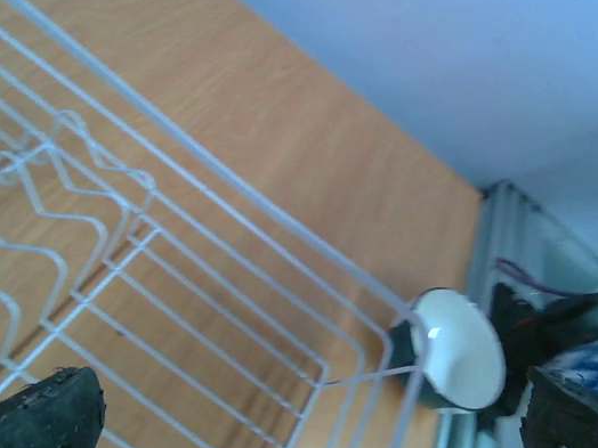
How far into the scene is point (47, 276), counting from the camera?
I'd say 32.8 cm.

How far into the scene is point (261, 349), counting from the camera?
I'd say 38.0 cm.

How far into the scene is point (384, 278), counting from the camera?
I'd say 48.8 cm.

